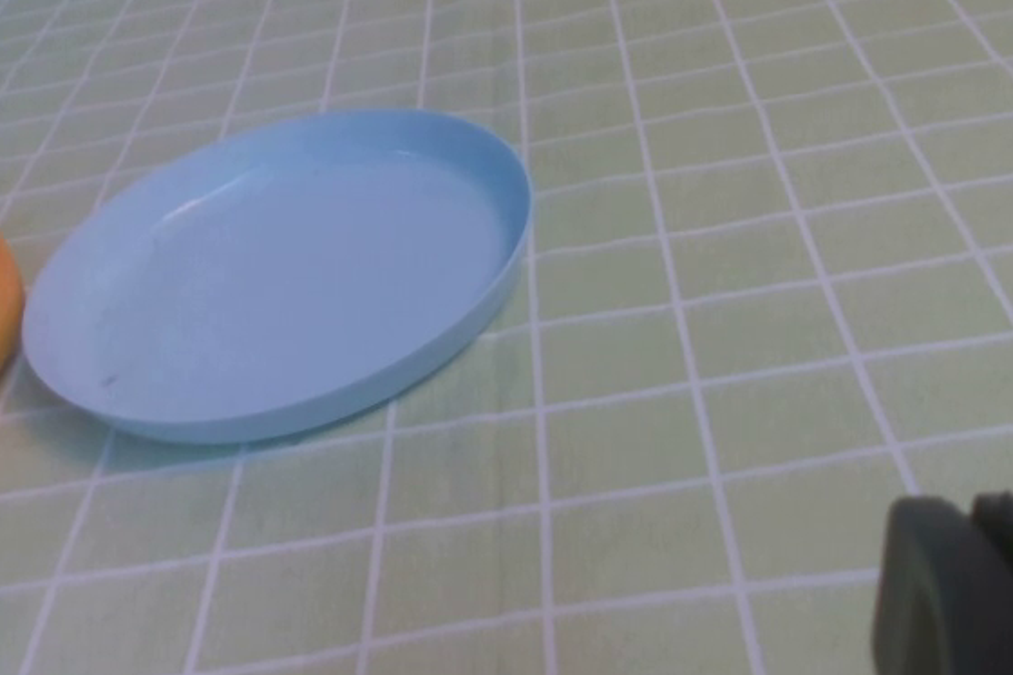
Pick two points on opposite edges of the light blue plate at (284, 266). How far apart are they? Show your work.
Real size ~ 18.0 cm
Opposite edges: (30, 364), (531, 197)
Apparent size = sqrt((531 - 30)**2 + (364 - 197)**2) = 528 px
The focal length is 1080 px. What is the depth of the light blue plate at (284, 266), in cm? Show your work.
Distance from the camera = focal length * real size / apparent size = 1080 * 18.0 / 528 = 36.8 cm
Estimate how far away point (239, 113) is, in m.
0.511
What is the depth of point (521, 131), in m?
0.458
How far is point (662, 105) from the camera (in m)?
0.459
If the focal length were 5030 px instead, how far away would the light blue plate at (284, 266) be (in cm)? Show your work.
Distance from the camera = focal length * real size / apparent size = 5030 * 18.0 / 528 = 171.5 cm
